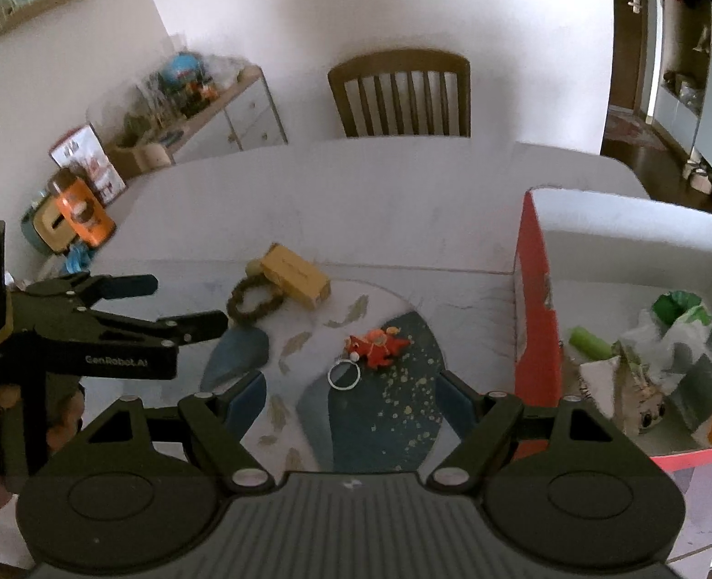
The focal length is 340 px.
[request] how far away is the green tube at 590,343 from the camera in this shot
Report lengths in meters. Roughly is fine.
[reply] 0.24 m
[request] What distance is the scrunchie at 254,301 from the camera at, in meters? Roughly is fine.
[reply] 0.35 m
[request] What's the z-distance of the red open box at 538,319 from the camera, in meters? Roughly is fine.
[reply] 0.20 m
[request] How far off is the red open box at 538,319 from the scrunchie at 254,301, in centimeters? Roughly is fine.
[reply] 27 cm
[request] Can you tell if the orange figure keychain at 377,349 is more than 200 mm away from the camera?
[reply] yes
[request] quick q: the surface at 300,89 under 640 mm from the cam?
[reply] no
